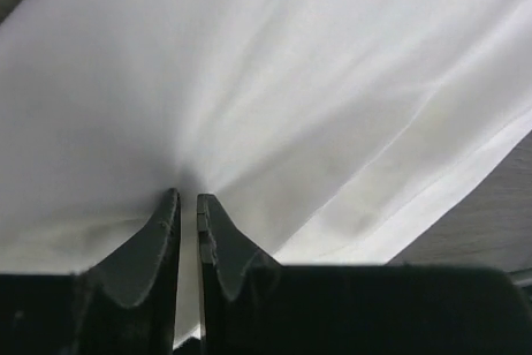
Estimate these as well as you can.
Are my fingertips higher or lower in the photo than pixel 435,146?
lower
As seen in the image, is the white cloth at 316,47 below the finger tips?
no
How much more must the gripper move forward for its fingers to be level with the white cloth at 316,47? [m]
~0.033 m
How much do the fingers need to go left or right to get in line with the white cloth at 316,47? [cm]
right by 4.0 cm
